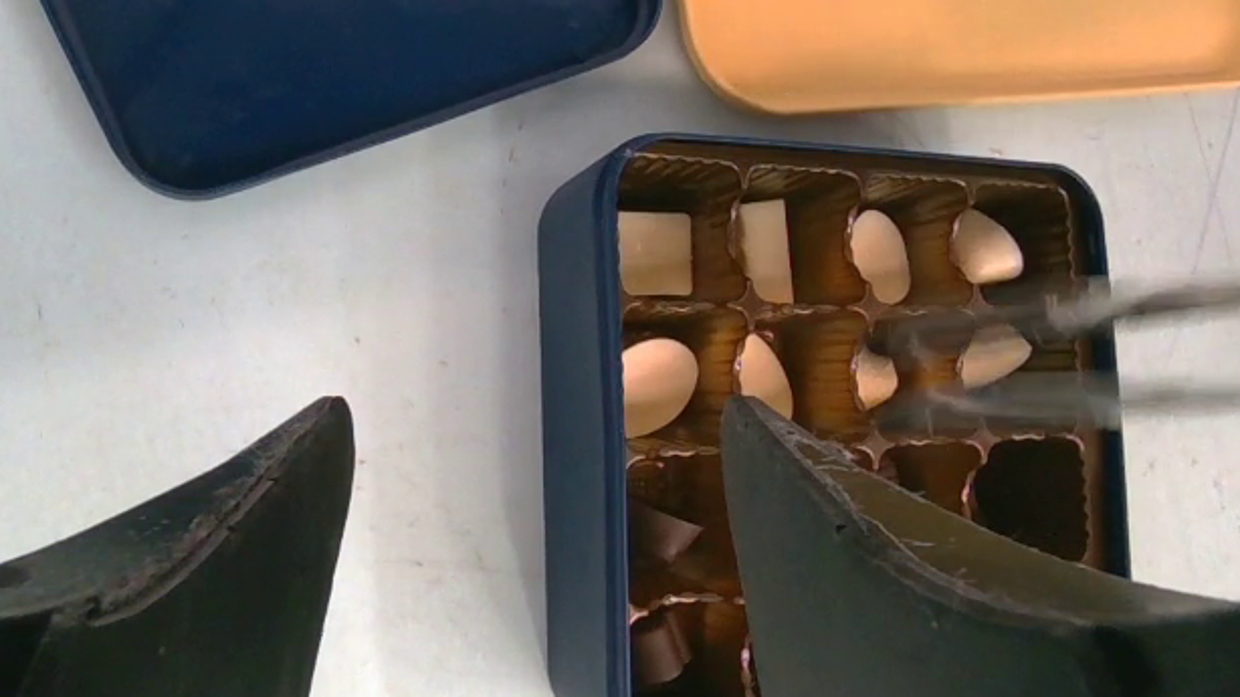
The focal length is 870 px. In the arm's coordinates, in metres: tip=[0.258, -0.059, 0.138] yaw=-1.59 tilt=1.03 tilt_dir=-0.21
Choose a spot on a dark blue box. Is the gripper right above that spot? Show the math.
Dark blue box: pixel (576, 429)
Going straight down, the gripper lands at: (418, 411)
Gap right in the image ≈ 0.042 m
Gap up in the image ≈ -0.005 m
Image right, in the arm's axes = (cos(yaw), sin(yaw)) = (cos(-1.59), sin(-1.59)) = (-0.019, -1.000)
Image up, in the arm's axes = (-sin(yaw), cos(yaw)) = (1.000, -0.019)
Move = gap right * image right + gap up * image up = 0.042 * (-0.019, -1.000) + (-0.005) * (1.000, -0.019) = (-0.006, -0.042) m
Target = tip + move = (0.258, -0.059) + (-0.006, -0.042) = (0.252, -0.101) m
Length of the move = sqrt((-0.006)^2 + (-0.042)^2) = 0.042 m
Lined up (within 0.02 m)? 0.042 >= 0.02, so no
